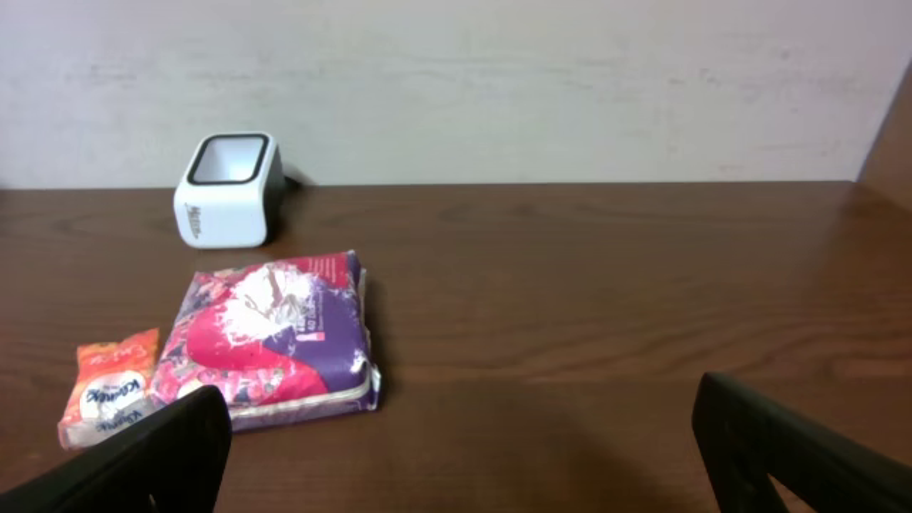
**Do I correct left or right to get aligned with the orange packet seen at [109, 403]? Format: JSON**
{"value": "left"}

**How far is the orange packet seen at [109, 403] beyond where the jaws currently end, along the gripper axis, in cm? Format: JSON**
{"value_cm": 13}

